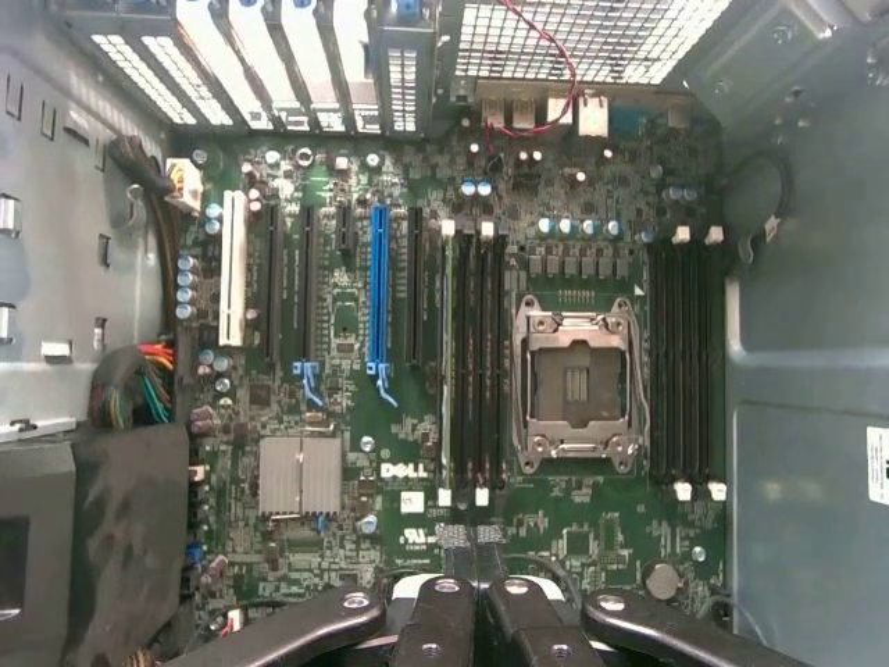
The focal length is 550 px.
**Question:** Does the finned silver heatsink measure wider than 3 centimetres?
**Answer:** Yep.

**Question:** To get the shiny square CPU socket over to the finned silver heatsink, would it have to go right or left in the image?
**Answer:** Left.

